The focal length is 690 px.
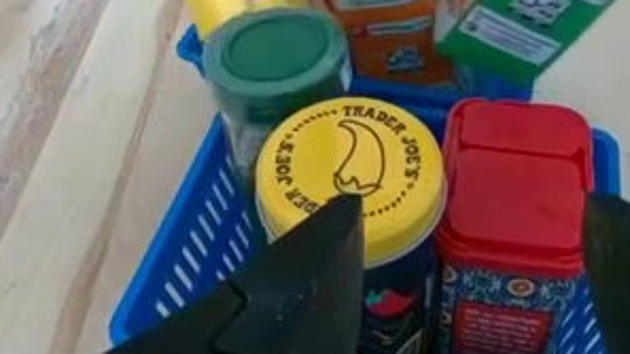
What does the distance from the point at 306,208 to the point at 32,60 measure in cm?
28.1

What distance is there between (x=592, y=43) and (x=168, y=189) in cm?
23.5

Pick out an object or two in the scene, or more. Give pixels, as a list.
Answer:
- nearly full blue basket [181,291]

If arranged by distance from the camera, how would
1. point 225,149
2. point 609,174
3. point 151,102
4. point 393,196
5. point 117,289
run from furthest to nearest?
1. point 151,102
2. point 117,289
3. point 225,149
4. point 609,174
5. point 393,196

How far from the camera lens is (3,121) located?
0.366 m

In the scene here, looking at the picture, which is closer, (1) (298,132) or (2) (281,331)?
(2) (281,331)

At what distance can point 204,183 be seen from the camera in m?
0.258

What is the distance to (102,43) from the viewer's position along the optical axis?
40.0 cm

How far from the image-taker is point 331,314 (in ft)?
0.274

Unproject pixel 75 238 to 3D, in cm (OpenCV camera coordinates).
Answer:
(-10.1, 2.5, 31.3)

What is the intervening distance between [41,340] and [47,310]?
1.3 cm

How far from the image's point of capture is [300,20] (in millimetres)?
219

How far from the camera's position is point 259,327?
2.63 inches

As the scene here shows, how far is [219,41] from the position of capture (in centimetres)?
21.9

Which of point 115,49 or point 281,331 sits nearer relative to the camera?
point 281,331

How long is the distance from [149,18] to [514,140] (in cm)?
26.9

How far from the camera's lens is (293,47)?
0.695 ft

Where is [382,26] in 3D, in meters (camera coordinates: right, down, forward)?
(0.028, -0.061, 0.272)
